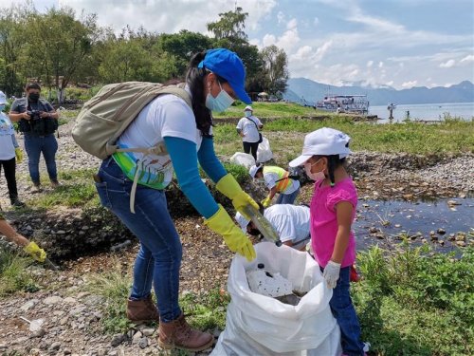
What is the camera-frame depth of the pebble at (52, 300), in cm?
326.2
